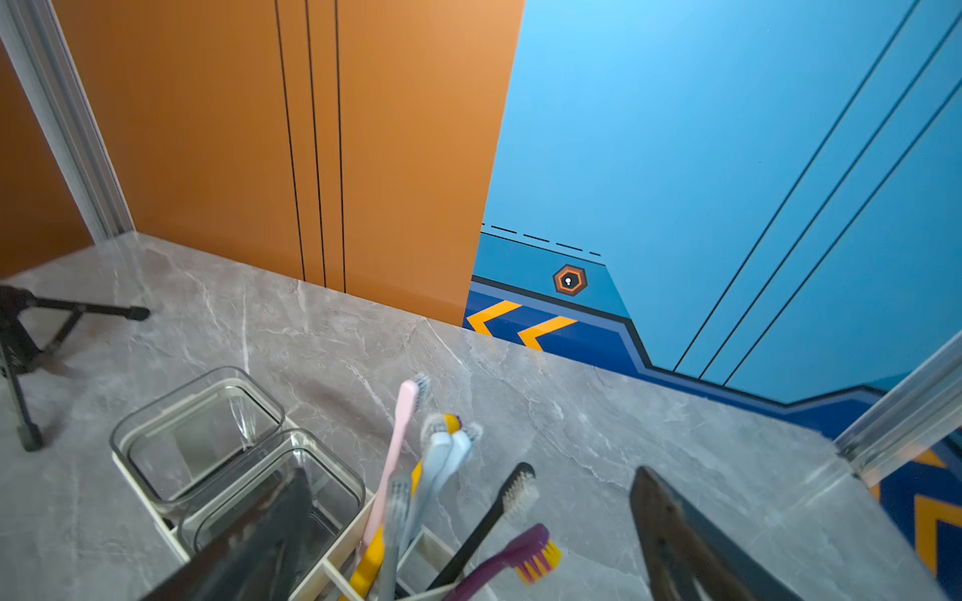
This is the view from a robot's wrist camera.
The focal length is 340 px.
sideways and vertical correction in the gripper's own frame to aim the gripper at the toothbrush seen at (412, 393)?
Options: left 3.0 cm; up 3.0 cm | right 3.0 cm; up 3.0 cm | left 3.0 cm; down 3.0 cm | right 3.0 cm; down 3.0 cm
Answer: left 3.0 cm; down 3.0 cm
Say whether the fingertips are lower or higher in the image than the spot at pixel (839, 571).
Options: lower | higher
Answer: higher
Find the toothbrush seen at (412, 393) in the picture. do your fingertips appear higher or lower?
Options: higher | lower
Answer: lower
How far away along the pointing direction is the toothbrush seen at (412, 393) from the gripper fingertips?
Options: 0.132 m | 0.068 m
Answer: 0.068 m
